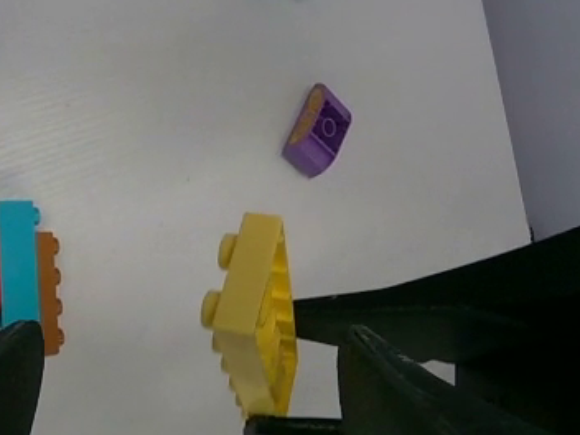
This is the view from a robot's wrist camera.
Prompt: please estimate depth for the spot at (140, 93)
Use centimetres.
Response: 38.7

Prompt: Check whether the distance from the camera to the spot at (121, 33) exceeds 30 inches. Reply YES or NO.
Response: NO

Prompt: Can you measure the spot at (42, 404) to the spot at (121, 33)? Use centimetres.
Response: 21.9

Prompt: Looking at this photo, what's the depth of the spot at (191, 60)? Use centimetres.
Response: 41.5

